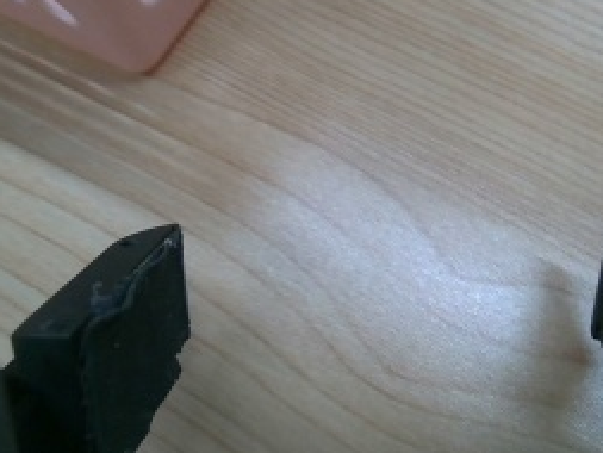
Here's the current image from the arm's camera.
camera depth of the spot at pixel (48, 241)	0.12m
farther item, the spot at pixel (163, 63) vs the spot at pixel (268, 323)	The spot at pixel (163, 63)
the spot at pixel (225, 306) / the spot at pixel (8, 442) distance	0.06m
